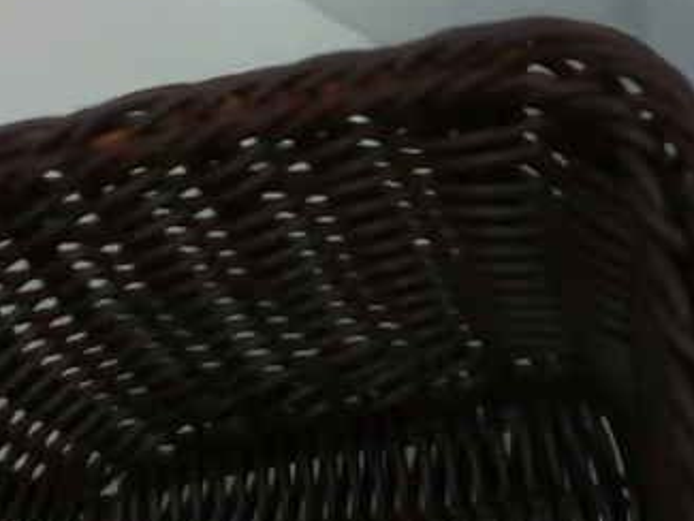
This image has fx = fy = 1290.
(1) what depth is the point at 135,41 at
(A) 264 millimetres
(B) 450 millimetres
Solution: (B) 450 millimetres
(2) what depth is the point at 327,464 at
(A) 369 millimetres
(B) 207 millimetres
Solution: (A) 369 millimetres
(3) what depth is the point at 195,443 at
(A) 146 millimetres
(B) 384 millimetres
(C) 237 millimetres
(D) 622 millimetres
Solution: (B) 384 millimetres
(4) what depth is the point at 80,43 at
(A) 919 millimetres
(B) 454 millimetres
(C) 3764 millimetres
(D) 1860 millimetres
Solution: (B) 454 millimetres
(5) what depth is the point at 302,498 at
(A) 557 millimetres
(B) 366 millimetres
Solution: (B) 366 millimetres
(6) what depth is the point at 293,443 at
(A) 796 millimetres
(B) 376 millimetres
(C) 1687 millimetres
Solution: (B) 376 millimetres
